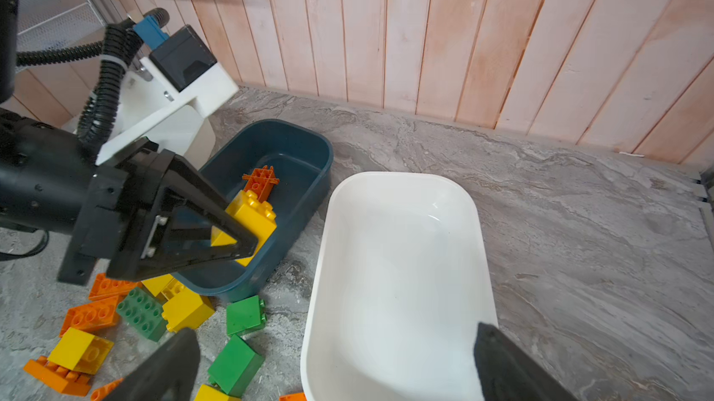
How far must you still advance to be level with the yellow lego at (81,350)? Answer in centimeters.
Projected onto the approach axis, the distance from the fingertips to the yellow lego at (81,350) comes to 13.7 cm.

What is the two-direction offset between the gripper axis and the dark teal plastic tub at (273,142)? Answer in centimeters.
To center the dark teal plastic tub at (273,142) on the tool axis, the gripper moves 9.5 cm to the left and 7.3 cm down.

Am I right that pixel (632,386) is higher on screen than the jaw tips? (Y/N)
N.

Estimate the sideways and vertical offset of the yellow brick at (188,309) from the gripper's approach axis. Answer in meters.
The in-plane displacement from the gripper axis to the yellow brick at (188,309) amounts to 0.159 m to the left and 0.178 m down.

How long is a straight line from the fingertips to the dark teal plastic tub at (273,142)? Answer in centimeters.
The distance from the fingertips to the dark teal plastic tub at (273,142) is 40.3 cm.

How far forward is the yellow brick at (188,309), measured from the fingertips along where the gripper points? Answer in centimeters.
Measured along the approach axis, the fingertips are short of the yellow brick at (188,309) by 16.3 cm.

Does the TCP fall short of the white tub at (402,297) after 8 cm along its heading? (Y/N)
Y

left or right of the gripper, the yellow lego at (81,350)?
For alignment with the yellow lego at (81,350), the direction of travel is left.

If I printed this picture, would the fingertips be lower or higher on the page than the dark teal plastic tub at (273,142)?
The fingertips are lower in the picture.

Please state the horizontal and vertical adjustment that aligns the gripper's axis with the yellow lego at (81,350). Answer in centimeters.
The in-plane displacement from the gripper axis to the yellow lego at (81,350) amounts to 26.9 cm to the left and 20.4 cm down.

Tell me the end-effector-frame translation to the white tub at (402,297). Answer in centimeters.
Using the gripper's own axes, the move from the fingertips to the white tub at (402,297) is 8.1 cm to the right, 17.1 cm down and 17.0 cm forward.

